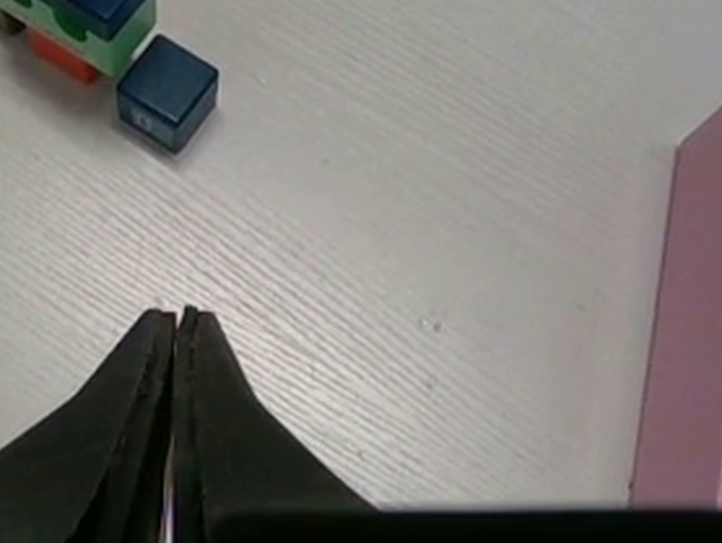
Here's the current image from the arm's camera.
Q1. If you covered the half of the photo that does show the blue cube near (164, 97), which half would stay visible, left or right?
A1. Right

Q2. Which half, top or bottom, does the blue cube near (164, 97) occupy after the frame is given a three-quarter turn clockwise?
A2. Bottom

